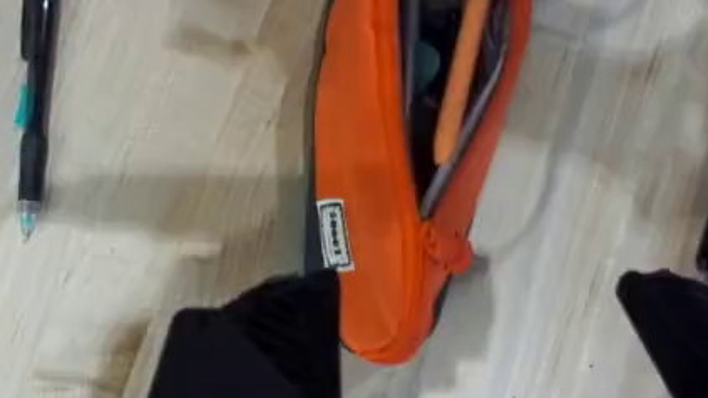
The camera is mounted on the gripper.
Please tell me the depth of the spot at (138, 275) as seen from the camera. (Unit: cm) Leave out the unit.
32.3
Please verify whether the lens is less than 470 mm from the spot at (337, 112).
Yes.
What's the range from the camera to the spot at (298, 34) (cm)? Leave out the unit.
35.7
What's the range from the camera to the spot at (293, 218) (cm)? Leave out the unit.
34.6
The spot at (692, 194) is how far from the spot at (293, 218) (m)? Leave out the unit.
0.269
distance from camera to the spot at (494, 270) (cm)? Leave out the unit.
37.3
